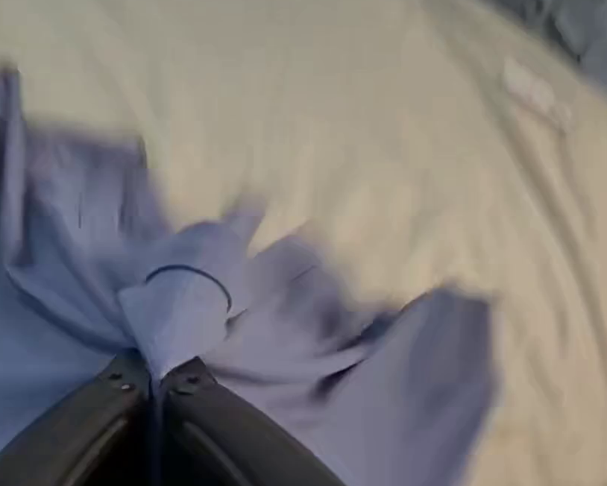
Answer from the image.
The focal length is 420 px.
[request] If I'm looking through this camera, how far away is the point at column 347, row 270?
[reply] 24.4 cm
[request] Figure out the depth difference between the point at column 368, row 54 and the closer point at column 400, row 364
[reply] 16.4 cm
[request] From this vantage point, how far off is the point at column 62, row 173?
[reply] 17.2 cm
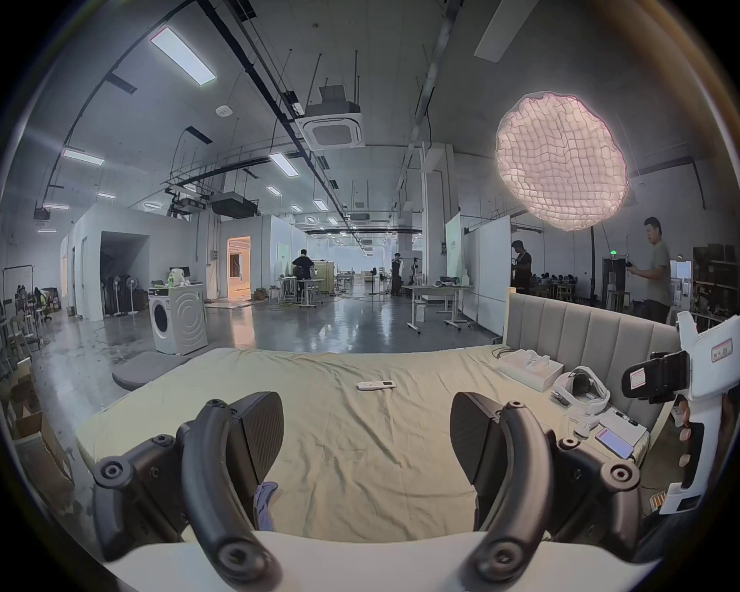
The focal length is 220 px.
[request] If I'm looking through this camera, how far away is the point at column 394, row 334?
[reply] 342.4 cm
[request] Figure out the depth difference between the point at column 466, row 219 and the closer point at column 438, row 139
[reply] 105.5 cm
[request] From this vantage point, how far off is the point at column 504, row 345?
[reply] 128.1 cm
